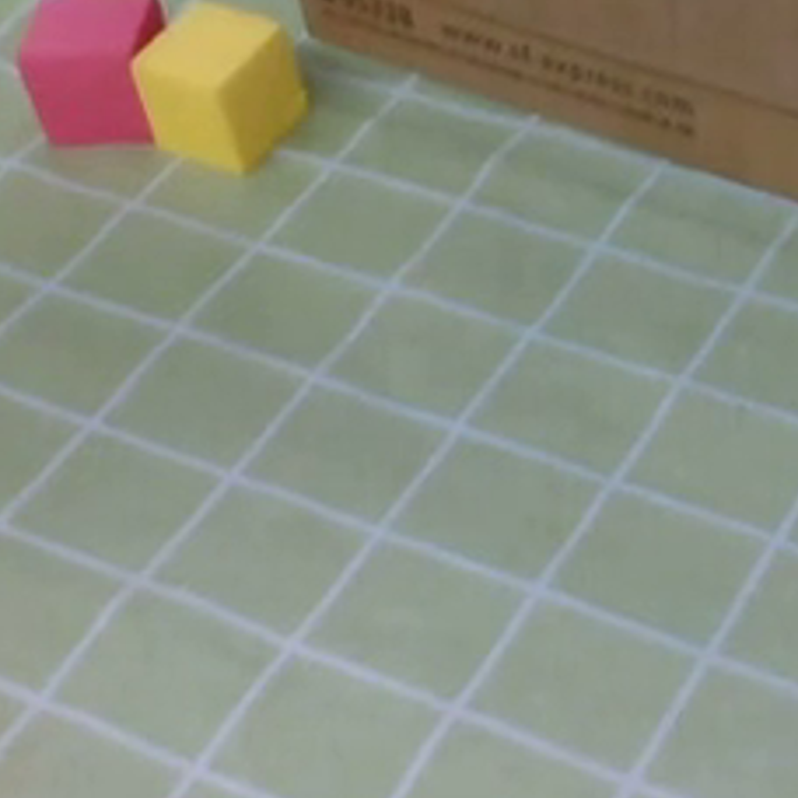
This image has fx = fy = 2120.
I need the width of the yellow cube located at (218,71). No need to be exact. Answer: roughly 5 centimeters
